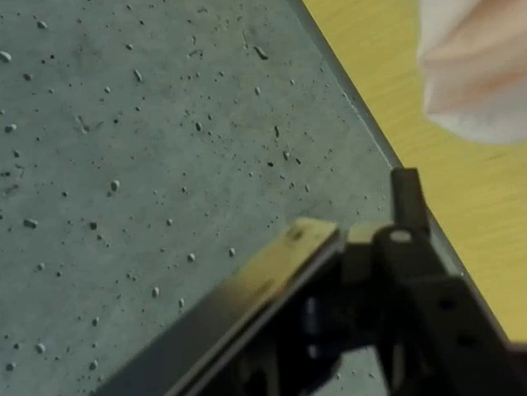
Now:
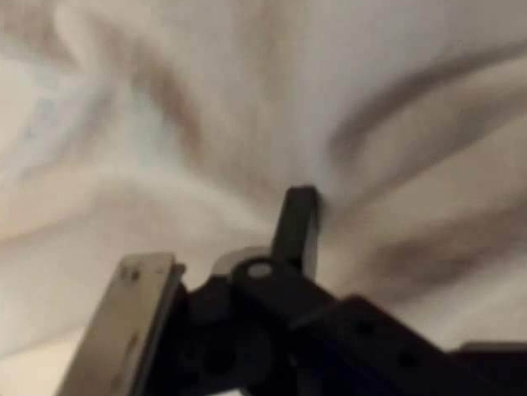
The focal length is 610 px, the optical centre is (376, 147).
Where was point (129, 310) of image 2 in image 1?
on the gripper
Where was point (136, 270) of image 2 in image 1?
on the gripper
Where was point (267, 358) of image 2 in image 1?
on the gripper
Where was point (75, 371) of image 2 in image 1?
on the gripper
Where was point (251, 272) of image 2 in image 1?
on the gripper
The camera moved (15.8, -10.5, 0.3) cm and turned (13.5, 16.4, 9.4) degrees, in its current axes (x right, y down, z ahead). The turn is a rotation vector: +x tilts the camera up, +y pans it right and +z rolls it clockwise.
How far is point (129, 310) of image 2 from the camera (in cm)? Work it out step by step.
Match in image 1: it moves with the camera, so can't triangulate
Depth by eye: about 10.1 cm
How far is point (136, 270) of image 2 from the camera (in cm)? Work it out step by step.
Match in image 1: it moves with the camera, so can't triangulate
Depth by eye: about 11.1 cm
